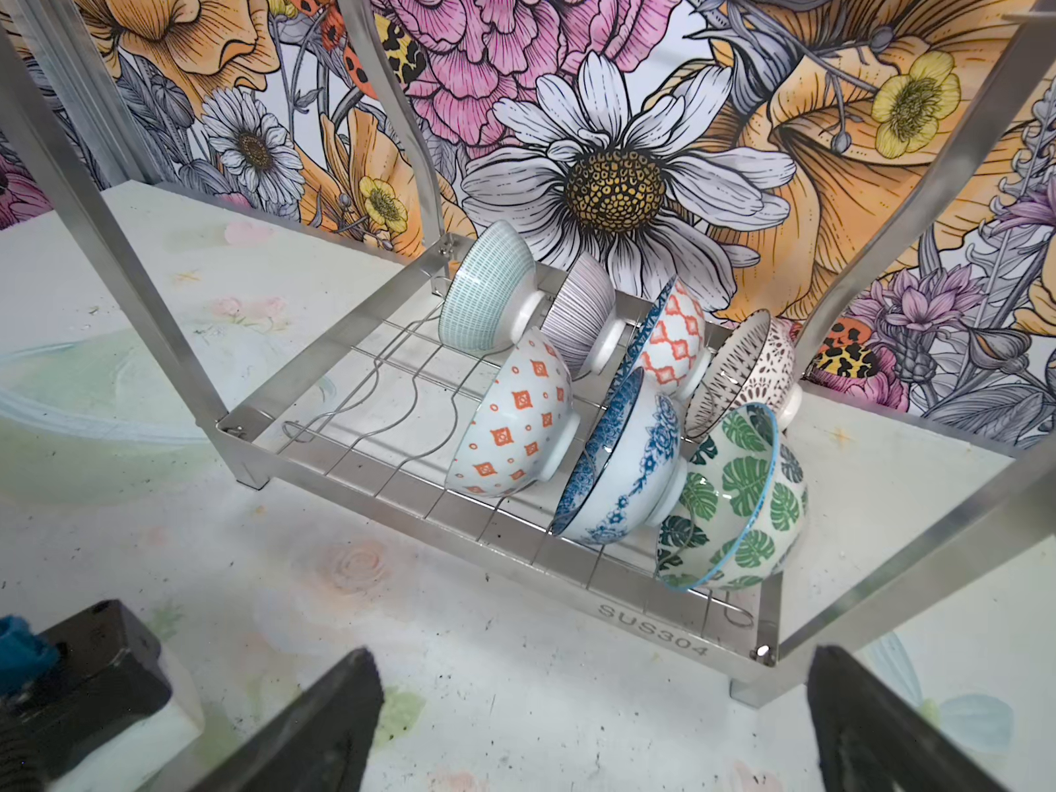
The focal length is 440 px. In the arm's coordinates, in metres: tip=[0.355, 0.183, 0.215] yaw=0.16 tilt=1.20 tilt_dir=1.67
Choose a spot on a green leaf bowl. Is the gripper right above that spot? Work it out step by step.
Green leaf bowl: at (734, 500)
Where the gripper would land: (540, 780)
Error right in the picture ≈ 0.129 m
Error up in the picture ≈ 0.147 m
Picture right, in the arm's axes = (cos(yaw), sin(yaw)) = (cos(0.16), sin(0.16)) = (0.987, 0.159)
Picture up, in the arm's axes = (-sin(yaw), cos(yaw)) = (-0.159, 0.987)
Move = error right · picture right + error up · picture up = 0.129 · (0.987, 0.159) + 0.147 · (-0.159, 0.987) = (0.104, 0.166) m
New position = tip + move = (0.355, 0.183) + (0.104, 0.166) = (0.459, 0.349) m
Distance to move = √(0.104² + 0.166²) = 0.196 m
Lined up (within 0.02 m)? 0.196 ≥ 0.02, so no
